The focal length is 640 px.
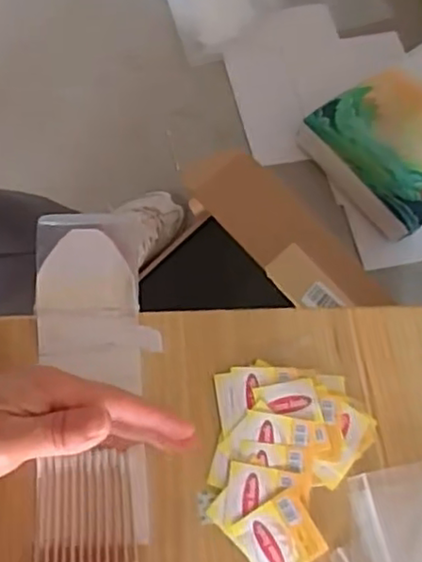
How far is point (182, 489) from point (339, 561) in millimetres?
98

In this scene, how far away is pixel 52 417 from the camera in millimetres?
331

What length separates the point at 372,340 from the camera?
46.1cm

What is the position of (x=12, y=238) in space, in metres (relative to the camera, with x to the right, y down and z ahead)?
(-0.155, -0.033, 0.490)

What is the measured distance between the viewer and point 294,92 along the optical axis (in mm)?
1260

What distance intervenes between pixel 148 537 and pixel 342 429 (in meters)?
0.14

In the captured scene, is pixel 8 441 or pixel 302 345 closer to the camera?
pixel 8 441

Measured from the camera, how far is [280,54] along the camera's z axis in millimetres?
1315

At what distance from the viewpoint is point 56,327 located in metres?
0.42

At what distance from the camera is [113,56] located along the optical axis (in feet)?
4.13

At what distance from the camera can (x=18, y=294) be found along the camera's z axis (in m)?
0.49

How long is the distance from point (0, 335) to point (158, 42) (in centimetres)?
99.7

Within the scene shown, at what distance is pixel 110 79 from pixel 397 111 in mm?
545

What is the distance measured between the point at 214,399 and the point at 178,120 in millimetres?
863

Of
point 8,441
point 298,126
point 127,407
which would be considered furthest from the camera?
point 298,126

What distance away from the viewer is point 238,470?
0.42m

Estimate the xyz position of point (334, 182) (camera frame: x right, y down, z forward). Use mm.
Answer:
(217, -180, 1171)

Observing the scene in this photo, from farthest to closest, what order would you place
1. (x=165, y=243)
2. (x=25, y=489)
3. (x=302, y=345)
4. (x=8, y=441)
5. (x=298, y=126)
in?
(x=298, y=126)
(x=165, y=243)
(x=302, y=345)
(x=25, y=489)
(x=8, y=441)

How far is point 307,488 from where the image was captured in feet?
1.39

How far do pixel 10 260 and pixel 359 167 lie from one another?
70.5 cm

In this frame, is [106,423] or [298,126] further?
[298,126]

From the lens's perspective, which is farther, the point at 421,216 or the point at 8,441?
the point at 421,216

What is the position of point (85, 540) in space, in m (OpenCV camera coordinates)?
(-0.074, 0.148, 0.390)
